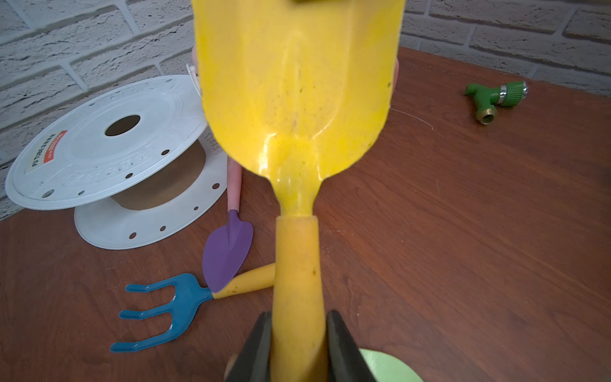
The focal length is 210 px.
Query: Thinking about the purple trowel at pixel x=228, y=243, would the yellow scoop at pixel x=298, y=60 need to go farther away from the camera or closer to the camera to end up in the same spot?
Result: farther
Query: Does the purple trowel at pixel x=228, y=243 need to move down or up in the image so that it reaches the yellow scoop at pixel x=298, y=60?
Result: up
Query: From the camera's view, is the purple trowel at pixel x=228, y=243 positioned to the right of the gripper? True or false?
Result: false
